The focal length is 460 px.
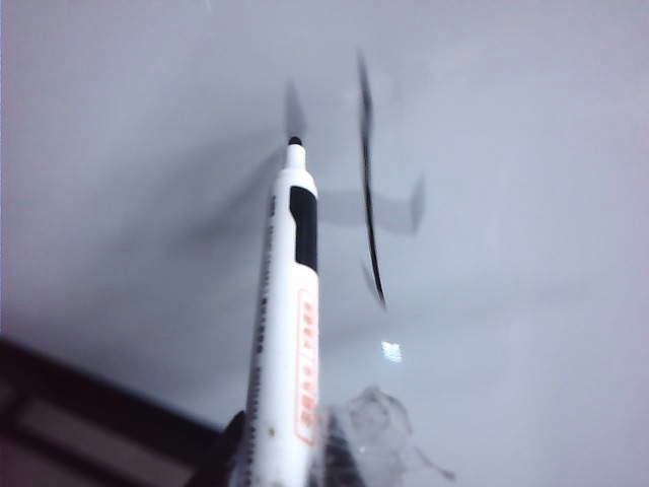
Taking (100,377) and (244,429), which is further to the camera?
(100,377)

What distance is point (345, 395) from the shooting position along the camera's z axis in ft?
0.926

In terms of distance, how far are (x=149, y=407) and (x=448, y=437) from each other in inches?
11.24

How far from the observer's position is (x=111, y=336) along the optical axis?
1.223 ft

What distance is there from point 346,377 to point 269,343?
18.4cm

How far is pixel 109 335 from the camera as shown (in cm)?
37.3

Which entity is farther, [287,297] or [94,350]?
[94,350]

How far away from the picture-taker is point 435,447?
280 mm

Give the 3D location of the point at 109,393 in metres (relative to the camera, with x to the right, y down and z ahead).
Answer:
(-0.209, 0.143, 0.438)

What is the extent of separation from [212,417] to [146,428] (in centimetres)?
6.8

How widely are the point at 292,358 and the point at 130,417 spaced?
0.392m

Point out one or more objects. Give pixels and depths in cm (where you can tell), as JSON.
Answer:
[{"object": "whiteboard", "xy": [528, 123]}, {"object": "marker pen", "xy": [287, 335], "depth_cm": 10.0}]

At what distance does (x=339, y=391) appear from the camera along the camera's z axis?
0.282 m

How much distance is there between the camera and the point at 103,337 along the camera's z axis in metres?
0.379

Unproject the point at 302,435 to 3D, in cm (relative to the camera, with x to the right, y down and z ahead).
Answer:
(-0.5, 3.7, 8.8)

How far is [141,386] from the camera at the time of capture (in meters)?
0.412

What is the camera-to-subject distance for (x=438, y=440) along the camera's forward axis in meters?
0.274
